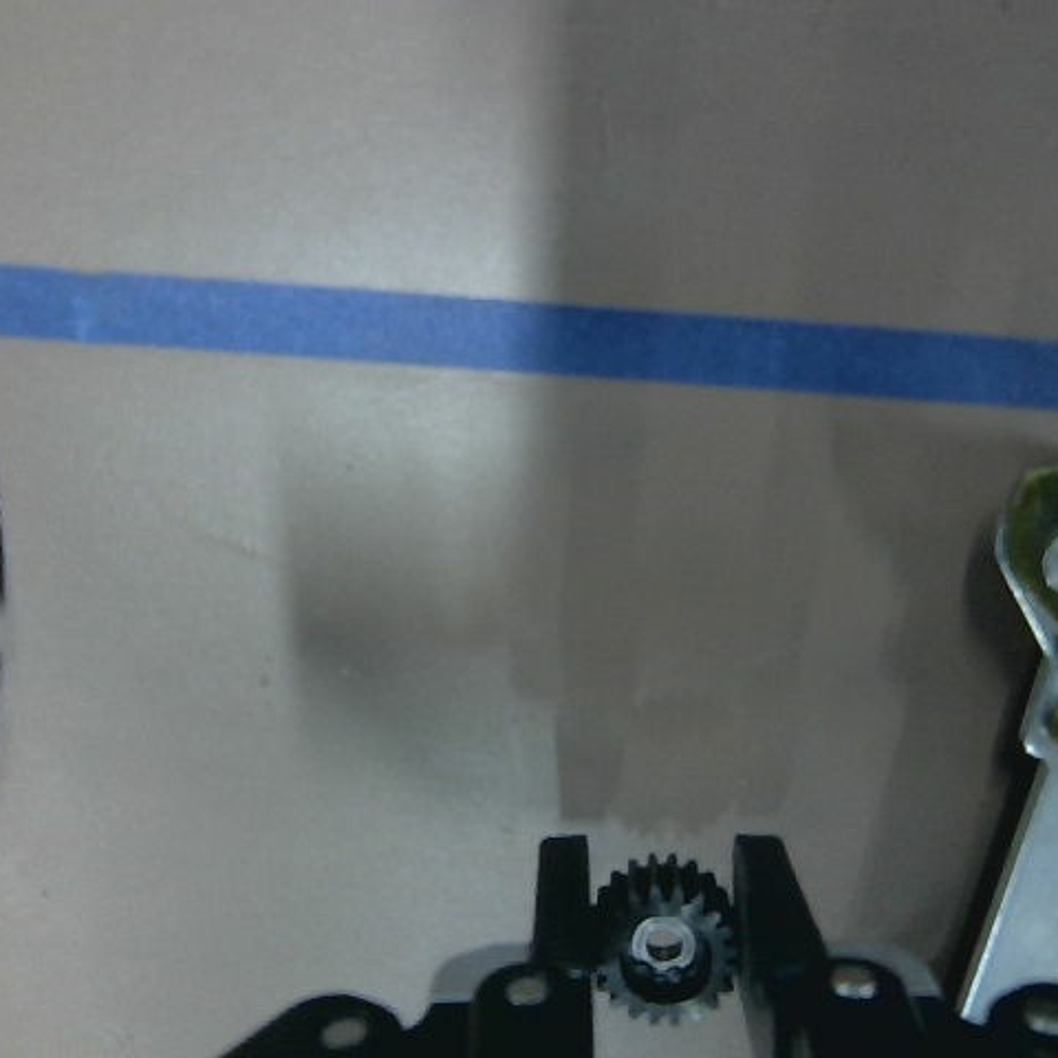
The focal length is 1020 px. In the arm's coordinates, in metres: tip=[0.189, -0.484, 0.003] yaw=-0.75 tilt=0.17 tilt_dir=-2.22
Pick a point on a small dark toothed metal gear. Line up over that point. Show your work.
Small dark toothed metal gear: at (666, 913)
Where the gripper would land: (660, 899)
Gap right in the picture ≈ 0.000 m
Gap up in the picture ≈ 0.008 m
Picture right, in the arm's axes = (cos(yaw), sin(yaw)) = (cos(-0.75), sin(-0.75)) = (0.732, -0.682)
Picture up, in the arm's axes = (-sin(yaw), cos(yaw)) = (0.682, 0.732)
Move = gap right * picture right + gap up * picture up = 0.000 * (0.732, -0.682) + 0.008 * (0.682, 0.732) = (0.005, 0.006) m
Target = tip + move = (0.189, -0.484) + (0.005, 0.006) = (0.194, -0.478) m
Distance to move = sqrt(0.005^2 + 0.006^2) = 0.008 m
Lined up to begin with (within 0.02 m)? 0.008 < 0.02, so yes
